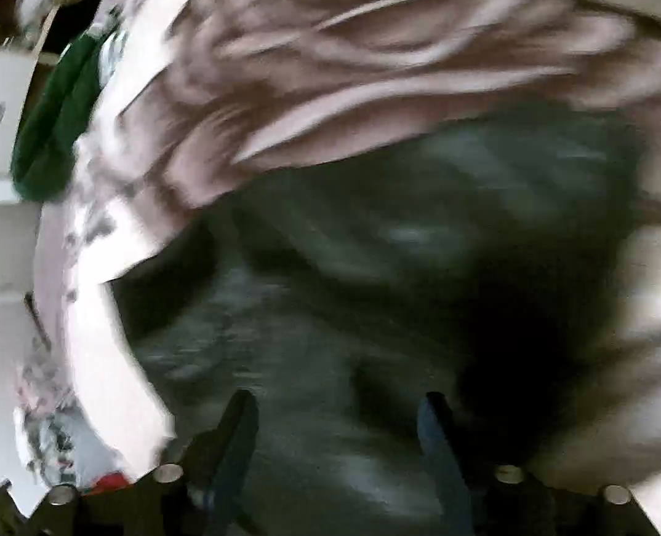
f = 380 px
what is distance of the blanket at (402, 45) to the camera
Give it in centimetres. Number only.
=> 17.6
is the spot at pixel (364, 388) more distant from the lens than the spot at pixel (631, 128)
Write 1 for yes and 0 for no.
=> 1
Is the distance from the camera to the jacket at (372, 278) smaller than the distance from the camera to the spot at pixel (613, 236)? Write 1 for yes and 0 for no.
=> 0
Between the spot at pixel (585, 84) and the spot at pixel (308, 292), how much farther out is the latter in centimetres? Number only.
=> 7.5
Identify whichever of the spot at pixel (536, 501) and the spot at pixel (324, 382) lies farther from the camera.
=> spot at pixel (324, 382)
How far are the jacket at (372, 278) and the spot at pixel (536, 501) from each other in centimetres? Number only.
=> 13.4
